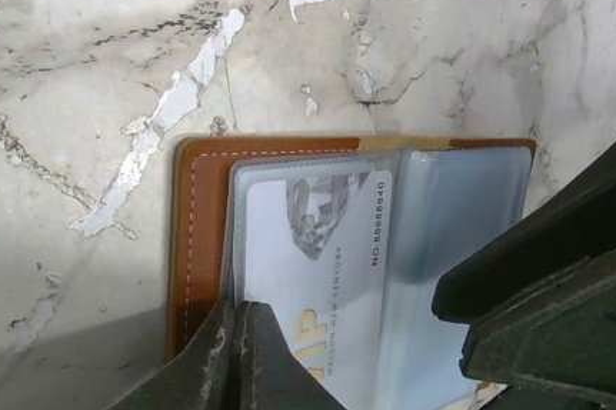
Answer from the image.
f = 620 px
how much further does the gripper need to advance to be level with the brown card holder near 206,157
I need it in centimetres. 2.1
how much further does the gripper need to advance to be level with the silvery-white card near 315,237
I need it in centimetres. 2.3
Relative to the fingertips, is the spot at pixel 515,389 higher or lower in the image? lower
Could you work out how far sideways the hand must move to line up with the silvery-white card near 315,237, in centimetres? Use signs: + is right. 1.8
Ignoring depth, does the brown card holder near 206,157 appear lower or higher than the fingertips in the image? higher
